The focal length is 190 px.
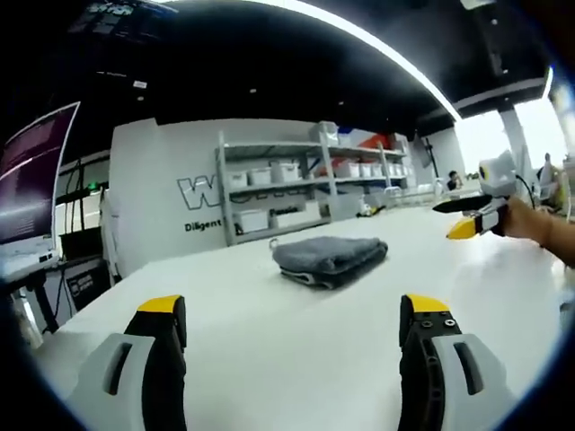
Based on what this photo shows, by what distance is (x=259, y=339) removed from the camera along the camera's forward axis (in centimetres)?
17.3

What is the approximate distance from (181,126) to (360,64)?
291.4 cm

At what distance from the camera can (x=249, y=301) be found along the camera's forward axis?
0.934 ft

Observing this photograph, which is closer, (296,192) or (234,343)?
(234,343)

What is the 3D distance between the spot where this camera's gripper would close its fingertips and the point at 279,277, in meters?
0.274

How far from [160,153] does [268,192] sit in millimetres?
1792

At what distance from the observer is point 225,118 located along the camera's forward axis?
2757 mm

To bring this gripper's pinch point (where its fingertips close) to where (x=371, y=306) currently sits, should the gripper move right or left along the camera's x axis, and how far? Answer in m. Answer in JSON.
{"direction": "right", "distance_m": 0.099}

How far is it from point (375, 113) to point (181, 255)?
4696 mm

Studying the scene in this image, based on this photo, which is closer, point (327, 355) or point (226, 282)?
point (327, 355)

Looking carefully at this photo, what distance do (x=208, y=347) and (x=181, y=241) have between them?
2.564 metres

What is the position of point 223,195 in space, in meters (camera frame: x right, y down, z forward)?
(-0.975, -0.277, 2.599)

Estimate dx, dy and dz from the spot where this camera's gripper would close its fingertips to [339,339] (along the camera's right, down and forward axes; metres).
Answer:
(0.049, 0.071, 0.028)

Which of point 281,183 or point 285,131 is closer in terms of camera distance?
point 281,183

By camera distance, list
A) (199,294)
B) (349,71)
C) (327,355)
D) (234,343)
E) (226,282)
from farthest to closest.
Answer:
(349,71) → (226,282) → (199,294) → (234,343) → (327,355)

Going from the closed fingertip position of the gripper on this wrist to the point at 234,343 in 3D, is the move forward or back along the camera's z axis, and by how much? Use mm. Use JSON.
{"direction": "forward", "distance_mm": 44}

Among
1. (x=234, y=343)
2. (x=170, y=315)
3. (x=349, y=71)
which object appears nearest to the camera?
(x=170, y=315)

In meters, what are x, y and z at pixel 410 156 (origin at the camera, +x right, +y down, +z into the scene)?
(3.313, -1.623, 4.424)

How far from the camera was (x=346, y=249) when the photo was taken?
1.013 ft

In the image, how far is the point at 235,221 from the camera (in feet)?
8.029

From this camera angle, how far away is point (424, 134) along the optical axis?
14.992 feet

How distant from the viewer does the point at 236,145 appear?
2.172 m

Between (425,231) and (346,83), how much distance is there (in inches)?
121.97

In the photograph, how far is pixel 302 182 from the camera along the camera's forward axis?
249.4 centimetres

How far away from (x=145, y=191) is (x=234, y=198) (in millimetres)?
1339

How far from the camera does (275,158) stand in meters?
3.084

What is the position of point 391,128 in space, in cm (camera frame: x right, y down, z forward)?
(280.7, -241.9, 446.4)
